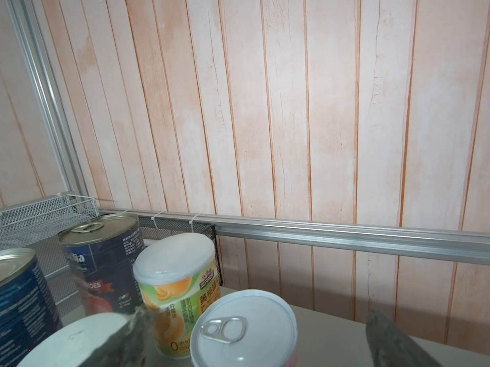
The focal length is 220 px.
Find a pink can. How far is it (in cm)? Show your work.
Location: (246, 339)
Endpoints: (190, 343), (296, 343)
Span in the image = 296 - 190 = 106 px
True span ~ 7.1 cm
Distance from the camera = focal length * true span / span in the image = 220 * 7.1 / 106 = 14.7 cm
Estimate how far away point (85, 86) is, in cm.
53.0
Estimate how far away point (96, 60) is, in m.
0.499
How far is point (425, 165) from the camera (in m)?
0.318
